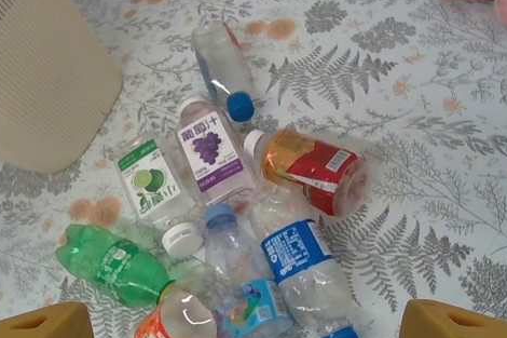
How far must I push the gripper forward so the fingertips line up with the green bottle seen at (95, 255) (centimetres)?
About 27.7 centimetres.
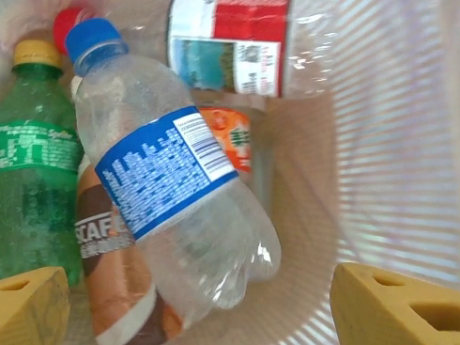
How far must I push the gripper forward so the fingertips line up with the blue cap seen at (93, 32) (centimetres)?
About 14.3 centimetres.
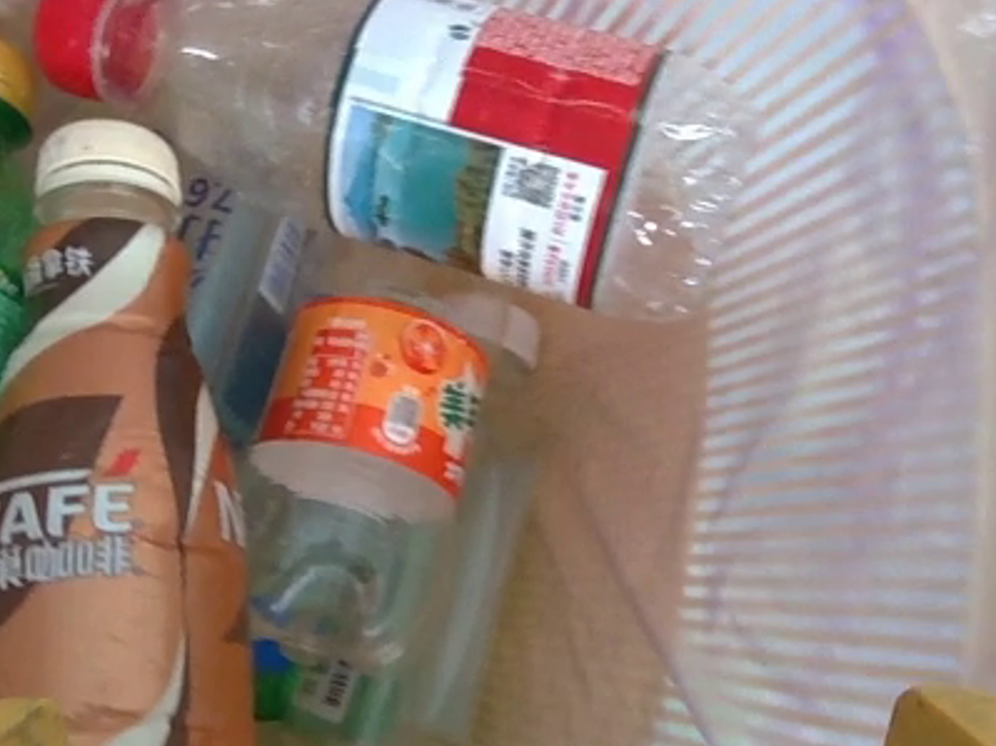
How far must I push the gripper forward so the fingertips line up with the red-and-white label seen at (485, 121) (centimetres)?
About 14.1 centimetres.
